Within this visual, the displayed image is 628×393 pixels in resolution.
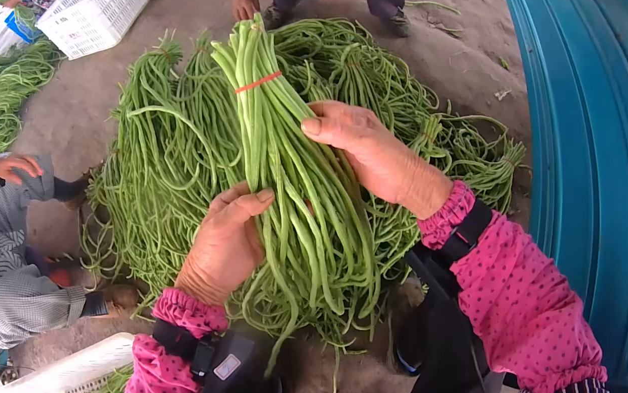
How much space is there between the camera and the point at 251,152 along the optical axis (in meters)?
0.27

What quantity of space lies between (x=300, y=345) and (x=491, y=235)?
1.826 ft

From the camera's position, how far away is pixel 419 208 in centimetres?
28.2

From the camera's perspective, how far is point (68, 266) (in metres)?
0.76

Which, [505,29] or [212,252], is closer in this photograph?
[212,252]

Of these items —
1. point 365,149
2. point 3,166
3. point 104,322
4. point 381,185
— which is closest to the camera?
point 365,149

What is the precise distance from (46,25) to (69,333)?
1.49 m

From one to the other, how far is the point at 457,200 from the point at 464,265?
2.31 inches

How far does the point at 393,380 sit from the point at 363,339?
0.13 meters

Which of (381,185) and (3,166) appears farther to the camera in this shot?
(3,166)

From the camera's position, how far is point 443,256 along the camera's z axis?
27.7 centimetres

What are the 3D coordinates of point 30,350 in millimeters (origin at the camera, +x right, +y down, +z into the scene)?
(-1011, 566, 666)

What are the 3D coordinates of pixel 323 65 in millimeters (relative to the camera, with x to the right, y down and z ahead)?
(37, -339, 761)

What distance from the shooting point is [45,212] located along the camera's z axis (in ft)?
2.70

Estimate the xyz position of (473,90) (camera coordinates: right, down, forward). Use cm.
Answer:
(53.9, -34.5, 88.0)

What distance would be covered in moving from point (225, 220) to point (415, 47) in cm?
99.9

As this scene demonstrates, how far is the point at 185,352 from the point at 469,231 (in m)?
0.28

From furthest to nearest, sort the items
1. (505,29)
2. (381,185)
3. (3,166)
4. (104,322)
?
(505,29)
(104,322)
(3,166)
(381,185)

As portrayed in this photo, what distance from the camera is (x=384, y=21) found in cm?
97.3

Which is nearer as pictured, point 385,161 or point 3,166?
point 385,161

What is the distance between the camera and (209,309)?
26.2cm

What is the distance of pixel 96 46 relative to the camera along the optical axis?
1091mm

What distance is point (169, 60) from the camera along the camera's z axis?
0.58 m
